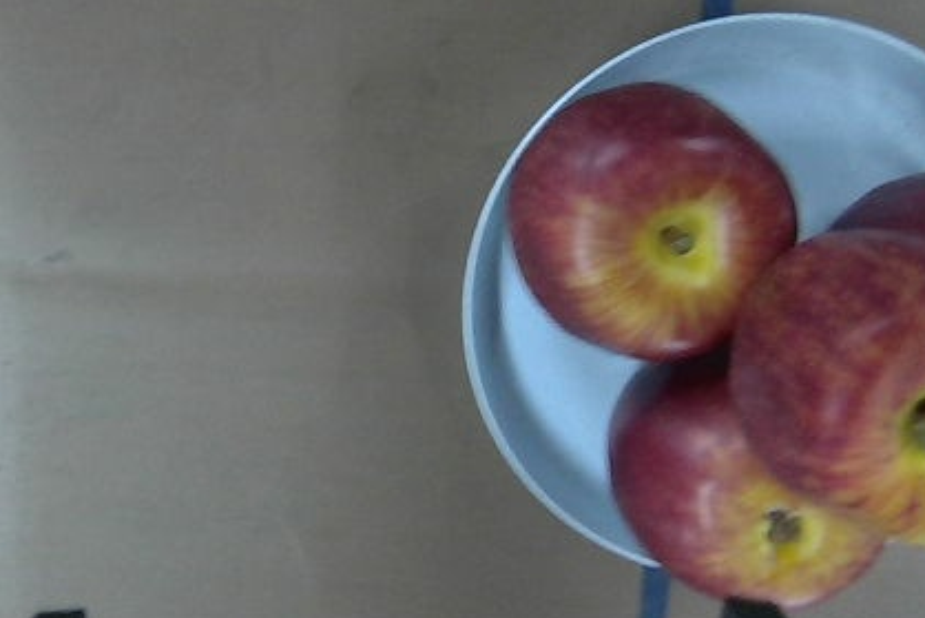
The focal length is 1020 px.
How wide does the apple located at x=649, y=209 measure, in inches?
About 2.7 inches.
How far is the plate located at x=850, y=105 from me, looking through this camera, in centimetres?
Approximately 32.3 centimetres.
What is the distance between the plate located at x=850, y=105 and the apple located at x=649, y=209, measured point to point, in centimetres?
About 10.7 centimetres apart.
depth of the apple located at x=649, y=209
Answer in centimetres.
That's 26.4 centimetres.
